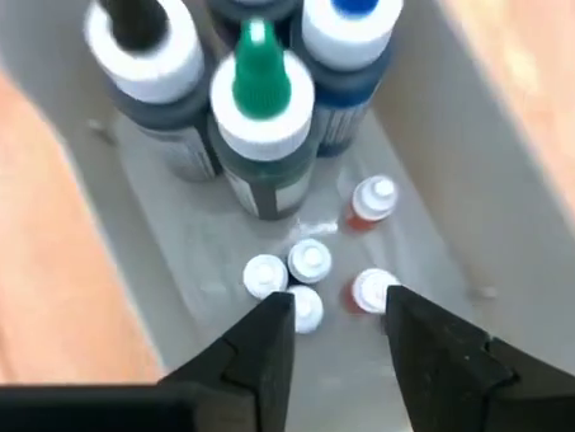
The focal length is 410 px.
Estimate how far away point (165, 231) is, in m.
0.195
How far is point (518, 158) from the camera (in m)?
0.134
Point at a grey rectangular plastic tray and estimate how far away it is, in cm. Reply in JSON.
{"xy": [503, 242], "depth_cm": 15.8}
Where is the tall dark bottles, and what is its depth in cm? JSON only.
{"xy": [259, 116], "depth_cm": 10.3}
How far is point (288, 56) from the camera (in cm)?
10.7
